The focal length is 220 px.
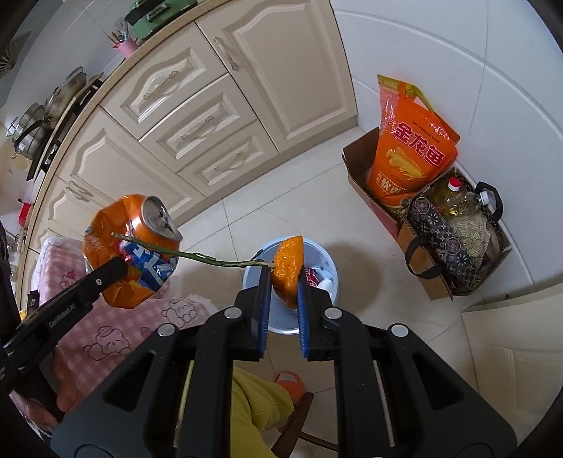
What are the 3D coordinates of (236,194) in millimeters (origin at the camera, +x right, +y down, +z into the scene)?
(-226, -111, 1047)

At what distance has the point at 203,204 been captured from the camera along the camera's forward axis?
1041 mm

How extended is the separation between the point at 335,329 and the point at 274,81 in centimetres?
77.9

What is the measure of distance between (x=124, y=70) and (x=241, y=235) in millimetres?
803

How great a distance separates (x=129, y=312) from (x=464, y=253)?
654 mm

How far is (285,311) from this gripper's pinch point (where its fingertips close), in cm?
58.0

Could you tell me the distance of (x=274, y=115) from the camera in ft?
2.551

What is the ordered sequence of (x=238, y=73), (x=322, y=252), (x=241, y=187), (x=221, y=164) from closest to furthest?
(x=322, y=252)
(x=238, y=73)
(x=221, y=164)
(x=241, y=187)

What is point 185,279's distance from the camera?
0.954 metres

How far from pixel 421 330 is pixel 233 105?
1.003 metres

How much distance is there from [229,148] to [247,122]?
136 mm

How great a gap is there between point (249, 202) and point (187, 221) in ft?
1.271

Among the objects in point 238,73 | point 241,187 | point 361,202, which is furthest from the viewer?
point 241,187

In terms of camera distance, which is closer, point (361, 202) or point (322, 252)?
point (322, 252)

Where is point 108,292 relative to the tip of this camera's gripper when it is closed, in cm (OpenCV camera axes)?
(-15.5, 3.1, 0.7)

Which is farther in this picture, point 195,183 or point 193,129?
point 195,183

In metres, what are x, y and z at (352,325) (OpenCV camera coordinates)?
(0.026, 0.040, 0.071)

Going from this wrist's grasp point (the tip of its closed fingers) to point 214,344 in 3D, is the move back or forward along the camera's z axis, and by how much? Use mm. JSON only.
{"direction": "back", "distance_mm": 68}

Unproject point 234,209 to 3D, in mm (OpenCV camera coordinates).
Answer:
(-231, -34, 1015)

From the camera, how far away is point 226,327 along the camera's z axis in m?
0.070

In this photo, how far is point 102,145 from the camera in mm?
562

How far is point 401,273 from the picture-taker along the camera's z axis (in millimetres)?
650

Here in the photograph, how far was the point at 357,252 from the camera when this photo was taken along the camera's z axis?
0.738 m

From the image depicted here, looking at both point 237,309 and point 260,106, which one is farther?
point 260,106

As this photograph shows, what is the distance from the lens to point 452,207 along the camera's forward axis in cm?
40.1

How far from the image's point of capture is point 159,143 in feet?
2.228

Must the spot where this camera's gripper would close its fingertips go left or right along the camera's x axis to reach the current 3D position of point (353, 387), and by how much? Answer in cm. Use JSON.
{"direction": "right", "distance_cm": 1.8}
